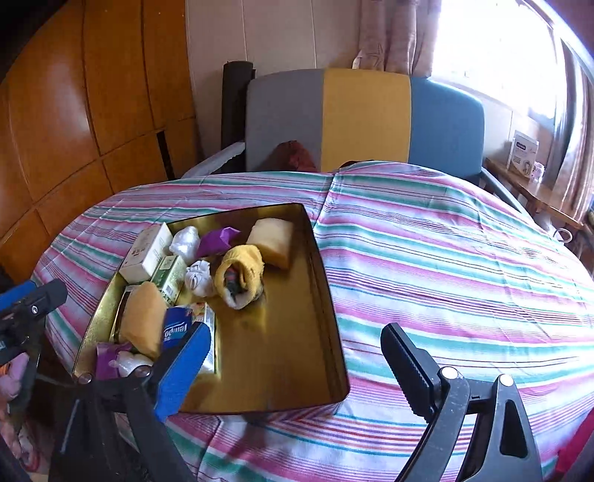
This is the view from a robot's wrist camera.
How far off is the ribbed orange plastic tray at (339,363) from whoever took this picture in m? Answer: No ribbed orange plastic tray visible.
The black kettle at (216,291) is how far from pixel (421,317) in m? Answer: No black kettle visible.
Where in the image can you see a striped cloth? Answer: (446,260)
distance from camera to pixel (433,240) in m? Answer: 0.340m.
